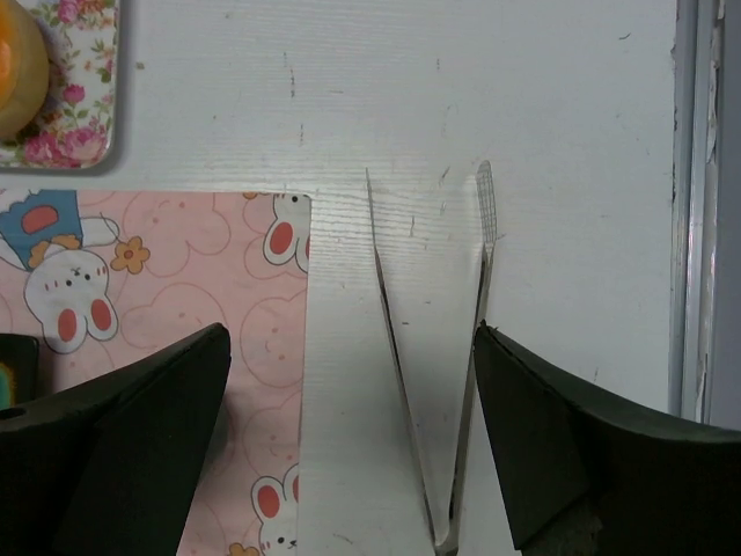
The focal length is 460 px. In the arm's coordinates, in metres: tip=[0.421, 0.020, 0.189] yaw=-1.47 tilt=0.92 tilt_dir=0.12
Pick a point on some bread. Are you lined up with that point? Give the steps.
Bread: at (24, 60)
Spot straight below the gripper: (365, 317)
Gap right in the image: about -0.221 m
Gap up in the image: about 0.163 m
Image right, in the arm's axes = (cos(yaw), sin(yaw)) = (cos(-1.47), sin(-1.47)) = (0.101, -0.995)
Image up, in the arm's axes = (-sin(yaw), cos(yaw)) = (0.995, 0.101)
Move = gap right * image right + gap up * image up = -0.221 * (0.101, -0.995) + 0.163 * (0.995, 0.101) = (0.140, 0.236) m
Goal = tip + move = (0.421, 0.020) + (0.140, 0.236) = (0.561, 0.256) m
Distance to move = sqrt(0.140^2 + 0.236^2) = 0.274 m
Lined up (within 0.02 m)? 0.274 >= 0.02, so no
